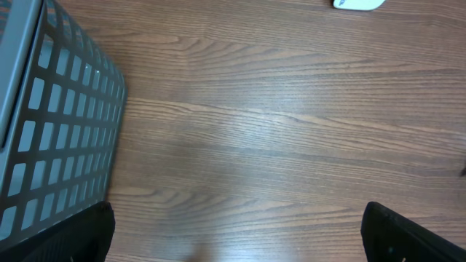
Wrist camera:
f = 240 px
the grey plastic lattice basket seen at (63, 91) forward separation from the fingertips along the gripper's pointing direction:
153 mm.
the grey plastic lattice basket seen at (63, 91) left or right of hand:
Left.
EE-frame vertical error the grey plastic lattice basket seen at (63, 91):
7 mm up.
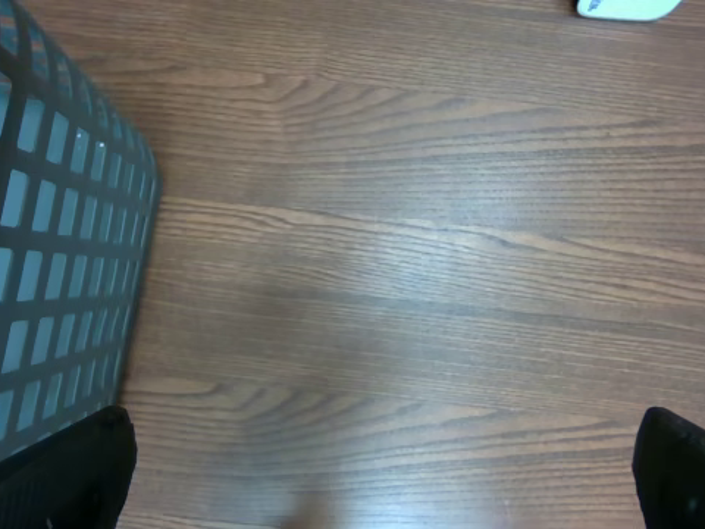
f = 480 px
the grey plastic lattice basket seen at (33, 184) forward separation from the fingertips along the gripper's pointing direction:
153 mm.
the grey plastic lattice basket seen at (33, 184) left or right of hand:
Left.
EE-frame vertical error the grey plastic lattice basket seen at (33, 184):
7 mm up.
